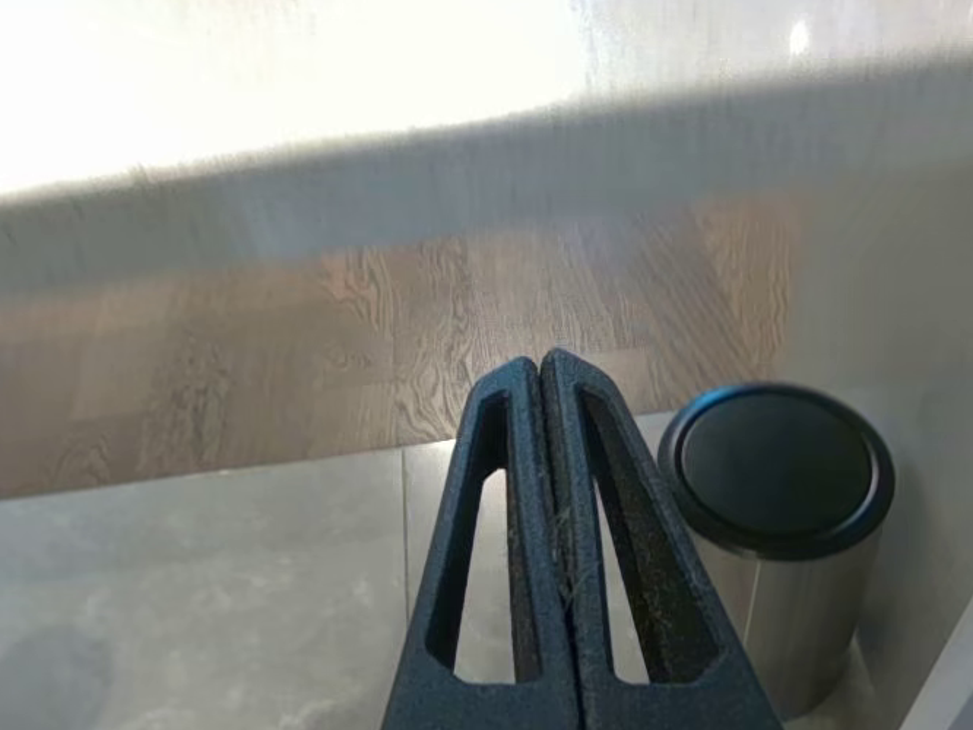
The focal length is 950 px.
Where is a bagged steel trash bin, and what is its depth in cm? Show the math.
Location: (770, 451)
Edges: (737, 386), (854, 630)
Size in the image = √((854 − 737)² + (630 − 386)²) = 271 px
Actual size ≈ 26.4 cm
Depth = focal length × actual size ÷ size in the image = 950 × 26.4 ÷ 271 = 92.5 cm
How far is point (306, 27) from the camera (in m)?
0.363
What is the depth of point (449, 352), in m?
1.433
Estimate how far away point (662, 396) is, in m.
1.333
